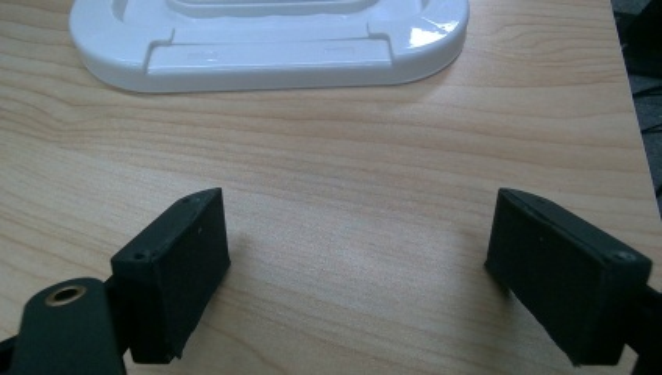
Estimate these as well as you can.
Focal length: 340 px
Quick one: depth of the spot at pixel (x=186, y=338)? Depth: 65 millimeters.
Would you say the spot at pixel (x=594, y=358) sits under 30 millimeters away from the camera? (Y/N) N
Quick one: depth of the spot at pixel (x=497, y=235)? Roughly 86 millimeters.
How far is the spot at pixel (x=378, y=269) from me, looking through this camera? Its depth is about 101 millimeters.
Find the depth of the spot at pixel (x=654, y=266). The camera is 101 millimeters from the spot at pixel (x=654, y=266).
